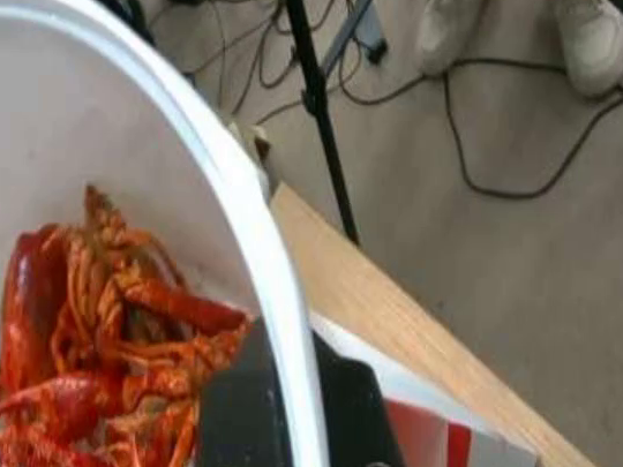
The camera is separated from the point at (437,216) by 1395 mm.
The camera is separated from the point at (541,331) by 1203 mm.
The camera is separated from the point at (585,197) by 1224 mm.
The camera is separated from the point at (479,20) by 1471 mm.
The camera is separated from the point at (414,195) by 1446 mm.
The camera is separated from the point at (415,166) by 1462 mm.
